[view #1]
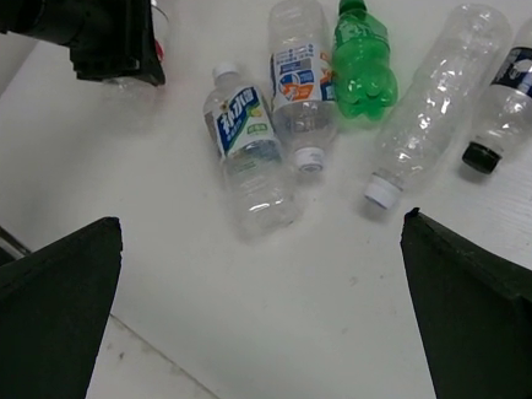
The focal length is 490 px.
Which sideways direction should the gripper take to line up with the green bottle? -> right
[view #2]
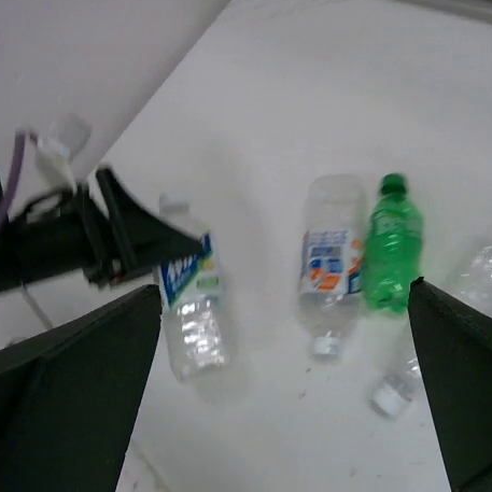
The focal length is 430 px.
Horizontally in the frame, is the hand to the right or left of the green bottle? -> left
